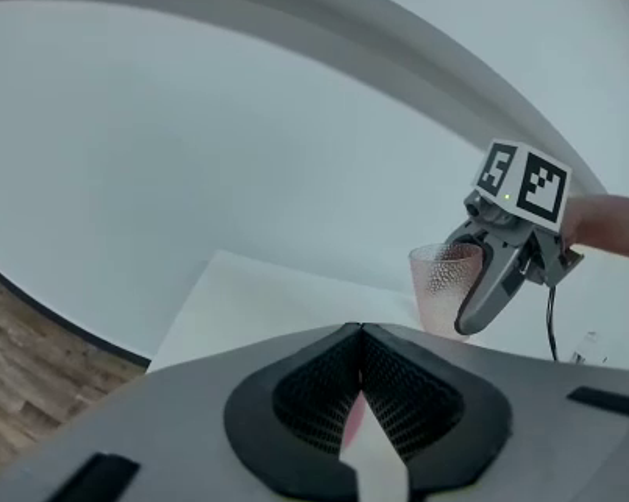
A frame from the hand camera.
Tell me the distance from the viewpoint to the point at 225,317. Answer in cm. 46.9 centimeters.
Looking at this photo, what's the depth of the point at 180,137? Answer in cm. 58.8 centimeters.
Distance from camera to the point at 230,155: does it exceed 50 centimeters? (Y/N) Y.
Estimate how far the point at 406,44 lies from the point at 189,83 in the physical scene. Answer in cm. 61.4 centimeters.
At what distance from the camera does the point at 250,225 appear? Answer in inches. 27.4 inches.
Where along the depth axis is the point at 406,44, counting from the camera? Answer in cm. 46.4 centimeters.
